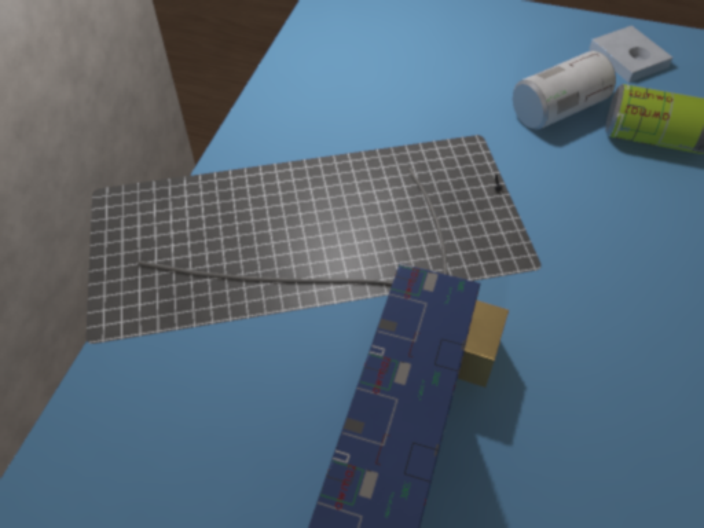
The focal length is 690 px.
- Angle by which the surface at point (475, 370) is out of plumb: 0 degrees
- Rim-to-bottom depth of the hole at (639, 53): 0.016 meters
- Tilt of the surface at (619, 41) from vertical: 90 degrees
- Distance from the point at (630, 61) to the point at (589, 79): 0.133 meters
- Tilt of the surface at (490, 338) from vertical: 90 degrees
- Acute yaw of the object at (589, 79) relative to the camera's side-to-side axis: 31 degrees
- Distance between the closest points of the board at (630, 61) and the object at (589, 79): 0.060 meters
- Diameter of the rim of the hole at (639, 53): 0.030 meters
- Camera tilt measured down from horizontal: 53 degrees
